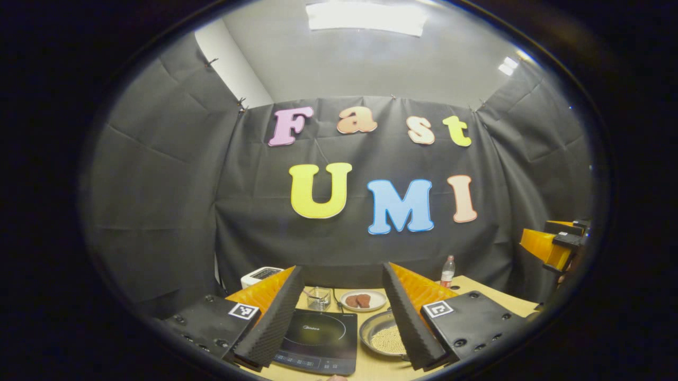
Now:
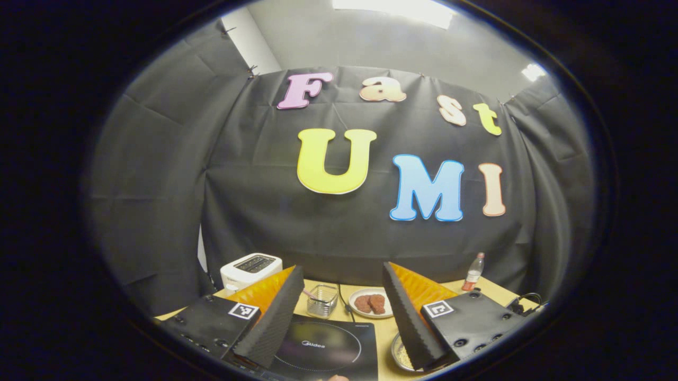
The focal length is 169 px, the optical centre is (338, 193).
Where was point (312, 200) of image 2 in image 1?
[305, 223]
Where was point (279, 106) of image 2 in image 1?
[270, 143]
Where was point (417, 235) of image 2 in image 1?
[394, 245]
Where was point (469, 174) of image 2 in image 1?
[437, 189]
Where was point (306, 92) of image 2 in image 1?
[292, 128]
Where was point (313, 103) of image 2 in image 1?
[298, 139]
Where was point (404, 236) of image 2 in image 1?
[382, 246]
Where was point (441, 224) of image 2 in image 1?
[414, 234]
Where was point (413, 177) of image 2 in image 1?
[385, 198]
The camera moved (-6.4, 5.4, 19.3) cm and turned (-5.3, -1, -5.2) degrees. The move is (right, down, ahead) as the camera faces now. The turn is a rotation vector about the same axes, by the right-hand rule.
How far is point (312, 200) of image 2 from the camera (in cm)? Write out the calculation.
Same point in image 1: (305, 223)
Lens distortion: small
Corrected for the turn = (305, 223) rotated by (5.3, 1, 5.2) degrees = (307, 204)
Disparity in x = 307 - 312 = -5 px, too small to triangulate
Estimated depth: about 73.6 cm
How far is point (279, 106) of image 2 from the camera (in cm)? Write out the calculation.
Same point in image 1: (270, 143)
Lens distortion: too large to triangulate
Estimated depth: about 83.8 cm
